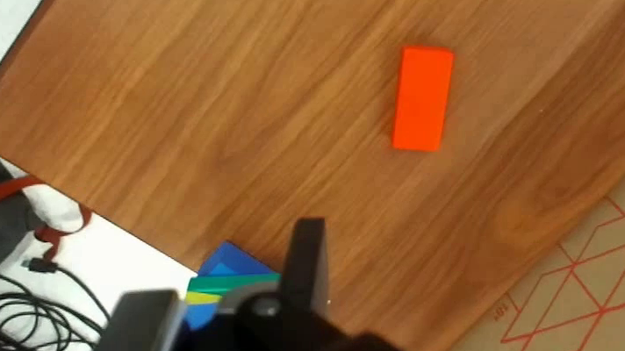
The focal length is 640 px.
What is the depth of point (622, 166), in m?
0.433
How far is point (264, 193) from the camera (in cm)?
40.8
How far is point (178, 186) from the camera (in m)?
0.398
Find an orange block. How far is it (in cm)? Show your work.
Location: (427, 61)
Edges: (416, 149), (429, 47)
Size in the image = √((429 − 416)² + (149 − 47)²) = 103 px
True size ≈ 6.3 cm
Distance from the camera = focal length × true size / size in the image = 640 × 6.3 / 103 = 39.1 cm
